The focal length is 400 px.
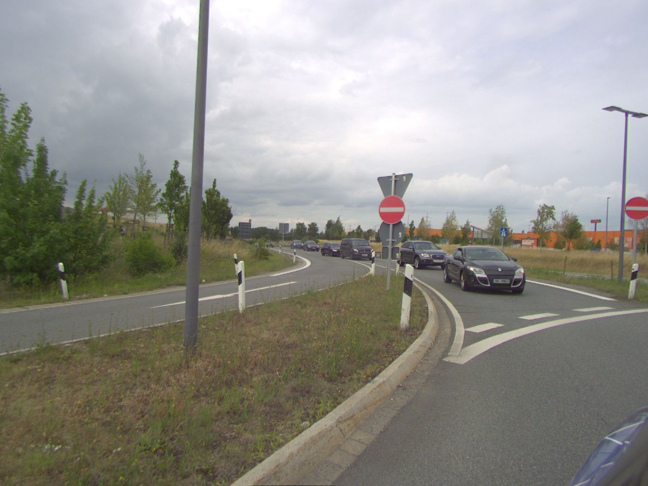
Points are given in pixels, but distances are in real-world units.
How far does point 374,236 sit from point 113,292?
8.45 m

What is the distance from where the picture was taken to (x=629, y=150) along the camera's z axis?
17.7m

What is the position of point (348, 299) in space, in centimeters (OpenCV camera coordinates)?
(51, 115, 853)

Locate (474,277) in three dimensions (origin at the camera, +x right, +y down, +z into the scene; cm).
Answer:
(456, 102, 1264)

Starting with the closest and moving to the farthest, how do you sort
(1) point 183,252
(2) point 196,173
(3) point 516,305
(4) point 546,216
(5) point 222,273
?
1. (2) point 196,173
2. (3) point 516,305
3. (5) point 222,273
4. (1) point 183,252
5. (4) point 546,216

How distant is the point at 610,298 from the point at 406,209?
6.46m

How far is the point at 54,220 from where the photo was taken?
1404 centimetres

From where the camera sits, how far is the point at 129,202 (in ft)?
82.4

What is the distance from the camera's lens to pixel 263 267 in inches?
937

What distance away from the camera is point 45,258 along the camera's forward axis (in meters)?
13.4

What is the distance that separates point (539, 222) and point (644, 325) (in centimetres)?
4329

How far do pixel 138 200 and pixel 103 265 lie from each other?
30.2ft

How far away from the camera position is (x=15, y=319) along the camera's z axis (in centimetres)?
769

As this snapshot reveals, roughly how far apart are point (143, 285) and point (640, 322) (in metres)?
14.1

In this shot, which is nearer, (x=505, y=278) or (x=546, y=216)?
(x=505, y=278)

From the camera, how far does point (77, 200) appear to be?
48.6 ft

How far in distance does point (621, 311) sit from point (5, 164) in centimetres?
1855

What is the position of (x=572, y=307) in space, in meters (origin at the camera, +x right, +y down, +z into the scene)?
(5.78, 1.45, 9.88)

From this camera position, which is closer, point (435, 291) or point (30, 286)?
point (435, 291)

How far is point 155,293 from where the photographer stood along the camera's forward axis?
12110 mm

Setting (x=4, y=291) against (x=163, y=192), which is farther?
(x=163, y=192)

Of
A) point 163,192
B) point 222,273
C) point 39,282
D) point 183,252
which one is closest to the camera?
point 39,282

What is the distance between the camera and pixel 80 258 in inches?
573
